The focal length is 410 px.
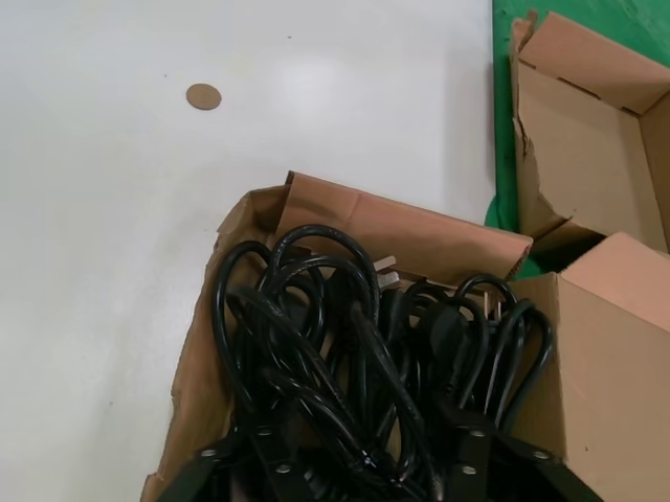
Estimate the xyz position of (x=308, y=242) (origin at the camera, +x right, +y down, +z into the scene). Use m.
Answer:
(-0.018, -0.007, 0.260)

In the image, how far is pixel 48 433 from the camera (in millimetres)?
208

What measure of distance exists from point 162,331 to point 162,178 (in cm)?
10.7

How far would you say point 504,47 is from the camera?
0.443m

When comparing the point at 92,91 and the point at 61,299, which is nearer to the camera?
the point at 61,299

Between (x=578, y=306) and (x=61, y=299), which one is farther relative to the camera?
(x=578, y=306)

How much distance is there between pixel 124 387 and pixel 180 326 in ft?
0.144

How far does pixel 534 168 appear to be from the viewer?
1.063 ft

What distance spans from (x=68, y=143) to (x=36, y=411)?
169mm

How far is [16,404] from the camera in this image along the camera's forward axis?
209 mm

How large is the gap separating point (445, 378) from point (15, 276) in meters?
0.254

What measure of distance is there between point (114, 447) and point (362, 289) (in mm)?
156

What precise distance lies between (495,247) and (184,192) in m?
0.217

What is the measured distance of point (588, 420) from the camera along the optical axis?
0.253m

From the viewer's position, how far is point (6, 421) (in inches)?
8.08

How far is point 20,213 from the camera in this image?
246 mm

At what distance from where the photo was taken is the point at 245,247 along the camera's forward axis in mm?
238

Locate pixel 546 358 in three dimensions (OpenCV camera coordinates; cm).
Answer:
(13.2, 6.6, 25.6)

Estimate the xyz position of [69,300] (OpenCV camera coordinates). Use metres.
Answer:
(-0.155, 0.027, 0.235)

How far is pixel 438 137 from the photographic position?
0.372m
